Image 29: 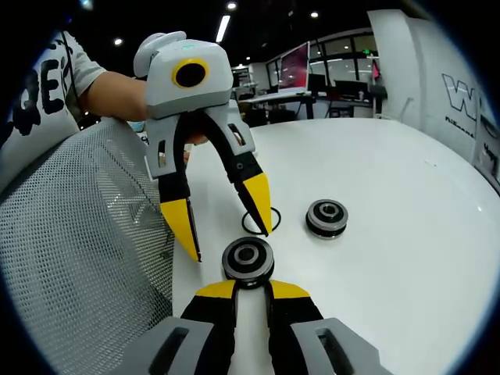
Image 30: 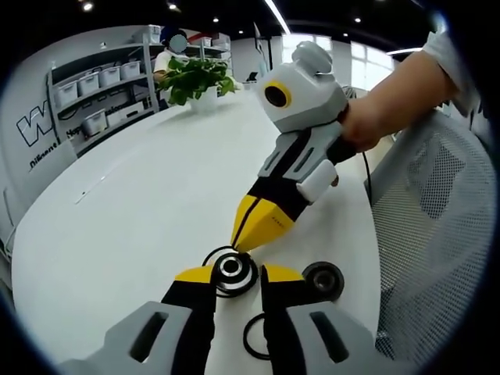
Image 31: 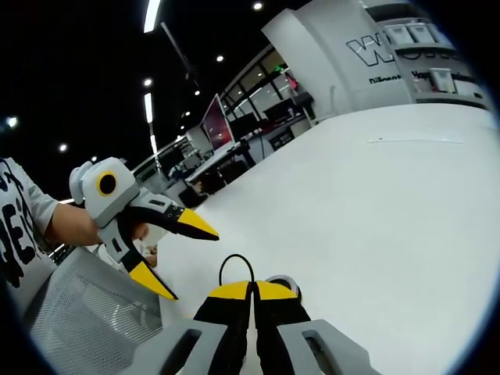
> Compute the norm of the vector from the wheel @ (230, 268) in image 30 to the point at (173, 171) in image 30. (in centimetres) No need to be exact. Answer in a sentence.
They're about 24 cm apart.
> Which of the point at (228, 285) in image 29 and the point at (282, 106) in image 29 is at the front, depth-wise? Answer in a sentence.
The point at (228, 285) in image 29 is nearer.
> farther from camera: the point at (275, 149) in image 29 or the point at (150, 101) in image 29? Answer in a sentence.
The point at (275, 149) in image 29 is more distant.
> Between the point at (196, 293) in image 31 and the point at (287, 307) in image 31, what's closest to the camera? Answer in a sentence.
I'd say the point at (287, 307) in image 31.
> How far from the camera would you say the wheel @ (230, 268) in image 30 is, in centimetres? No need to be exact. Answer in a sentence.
Its depth is about 13 cm.
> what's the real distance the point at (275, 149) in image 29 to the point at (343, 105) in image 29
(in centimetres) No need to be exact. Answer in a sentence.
I'd say 183 cm.
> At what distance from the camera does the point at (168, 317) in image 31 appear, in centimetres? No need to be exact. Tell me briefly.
17 cm.
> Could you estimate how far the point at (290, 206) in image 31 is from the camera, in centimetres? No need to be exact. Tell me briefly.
Estimated at 28 cm.
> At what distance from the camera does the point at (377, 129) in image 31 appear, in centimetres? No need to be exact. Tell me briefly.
37 cm.
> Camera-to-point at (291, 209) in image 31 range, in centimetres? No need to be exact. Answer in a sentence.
The camera is 27 cm from the point at (291, 209) in image 31.
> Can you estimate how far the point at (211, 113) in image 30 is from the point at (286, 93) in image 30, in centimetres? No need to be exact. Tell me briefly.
65 cm
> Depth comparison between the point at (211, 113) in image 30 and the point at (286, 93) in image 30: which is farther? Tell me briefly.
Farther: the point at (211, 113) in image 30
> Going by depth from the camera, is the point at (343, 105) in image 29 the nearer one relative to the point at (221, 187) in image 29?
No.
